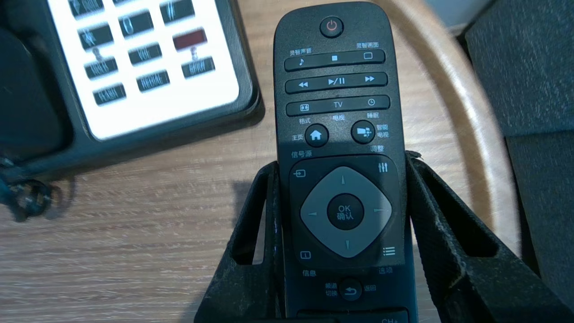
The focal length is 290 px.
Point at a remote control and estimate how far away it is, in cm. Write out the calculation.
Position in the image: (347, 242)
Edge pixels: (279, 167), (405, 161)
Apparent size = √((405 - 279)² + (167 - 161)²) = 126 px
True size ≈ 4.2 cm
Depth = focal length · true size / apparent size = 290 · 4.2 / 126 = 9.7 cm
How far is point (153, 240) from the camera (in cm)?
16.0
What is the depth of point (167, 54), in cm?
13.9
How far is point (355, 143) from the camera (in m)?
0.096
